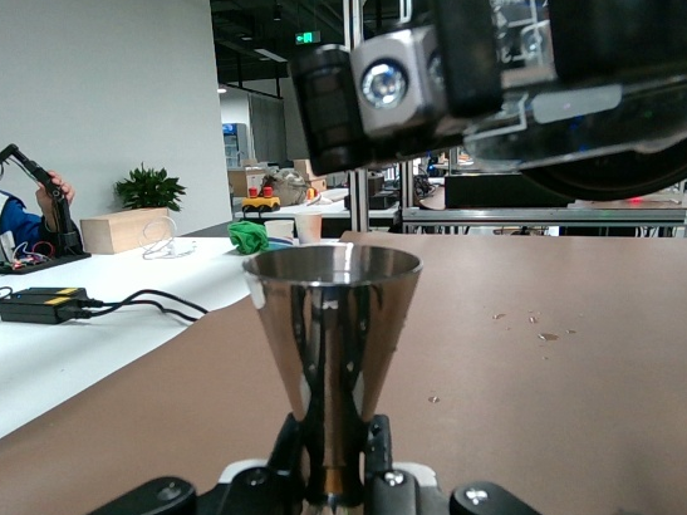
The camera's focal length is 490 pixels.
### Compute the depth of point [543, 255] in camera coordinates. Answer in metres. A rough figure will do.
0.99 m

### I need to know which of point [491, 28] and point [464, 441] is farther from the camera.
Point [464, 441]

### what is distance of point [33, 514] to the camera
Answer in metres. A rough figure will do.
0.32 m

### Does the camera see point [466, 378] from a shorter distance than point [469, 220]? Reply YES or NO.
YES

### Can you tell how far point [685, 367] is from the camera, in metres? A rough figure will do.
0.47 m

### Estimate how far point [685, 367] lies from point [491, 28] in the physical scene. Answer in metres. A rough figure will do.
0.49 m

